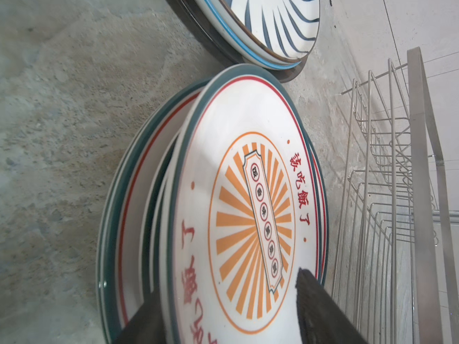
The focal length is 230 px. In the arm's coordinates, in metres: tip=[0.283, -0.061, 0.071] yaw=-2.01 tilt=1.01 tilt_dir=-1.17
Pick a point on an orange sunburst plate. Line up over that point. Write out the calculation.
Orange sunburst plate: at (242, 215)
Where the gripper would land: (202, 274)
Error right in the image ≈ 0.037 m
Error up in the image ≈ 0.023 m
Image right, in the arm's axes = (cos(yaw), sin(yaw)) = (cos(-2.01), sin(-2.01)) = (-0.425, -0.905)
Image up, in the arm's axes = (-sin(yaw), cos(yaw)) = (0.905, -0.425)
Move = error right * image right + error up * image up = 0.037 * (-0.425, -0.905) + 0.023 * (0.905, -0.425) = (0.005, -0.043) m
Goal = tip + move = (0.283, -0.061) + (0.005, -0.043) = (0.288, -0.104) m
Length of the move = sqrt(0.005^2 + (-0.043)^2) = 0.043 m
Lined up before the move (within 0.02 m)? 0.043 >= 0.02, so no
